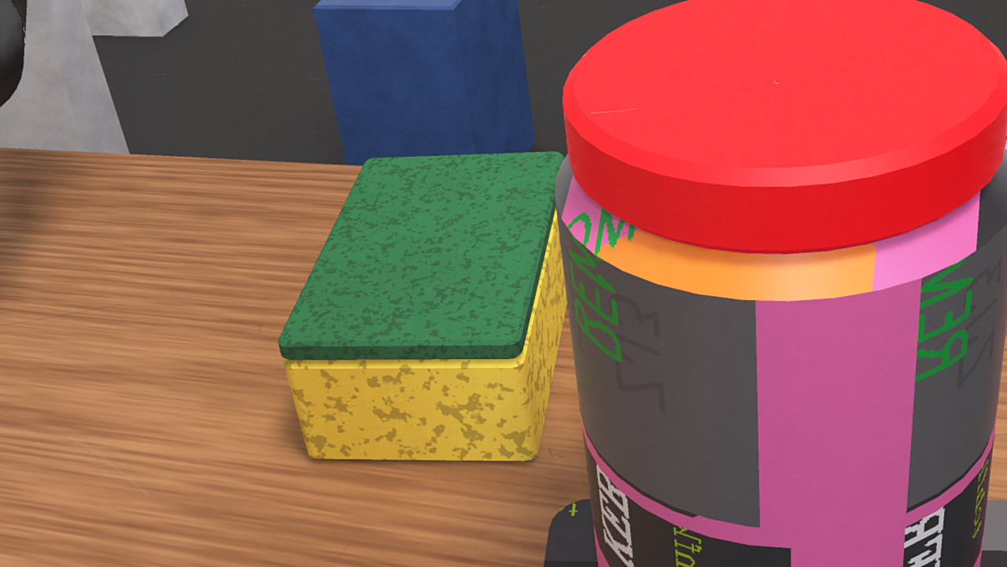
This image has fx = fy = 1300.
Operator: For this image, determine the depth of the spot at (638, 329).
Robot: 213 mm
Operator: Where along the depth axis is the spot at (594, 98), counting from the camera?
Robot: 216 mm
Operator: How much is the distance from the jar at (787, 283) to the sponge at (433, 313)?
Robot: 149 mm
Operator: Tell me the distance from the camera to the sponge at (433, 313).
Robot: 332 mm
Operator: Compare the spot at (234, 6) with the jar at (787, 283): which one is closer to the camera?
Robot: the jar at (787, 283)
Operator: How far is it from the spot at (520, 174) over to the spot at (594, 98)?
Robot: 172 mm
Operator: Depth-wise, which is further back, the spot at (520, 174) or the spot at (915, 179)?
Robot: the spot at (520, 174)
